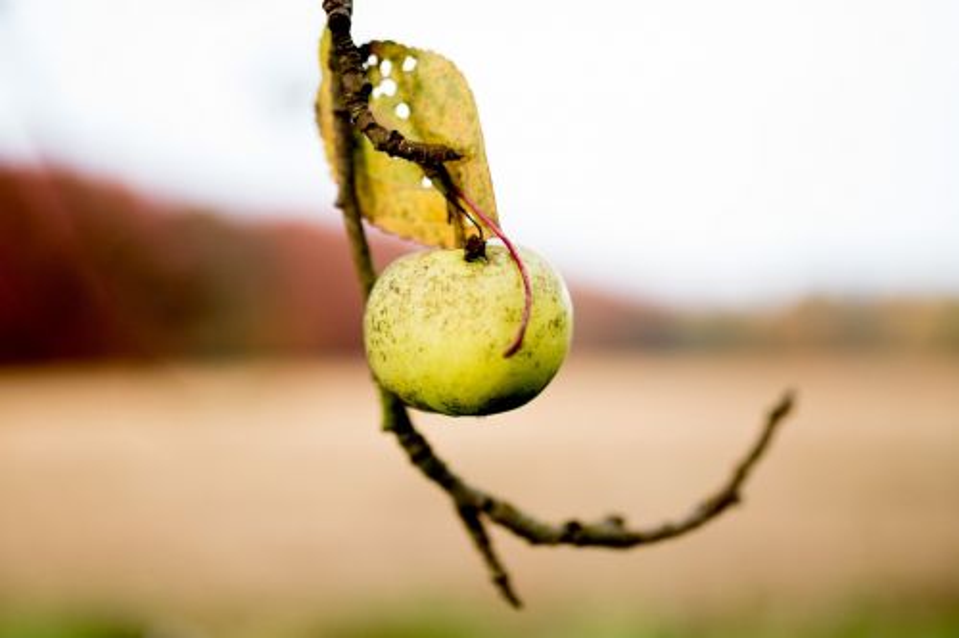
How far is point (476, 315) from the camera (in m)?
0.278
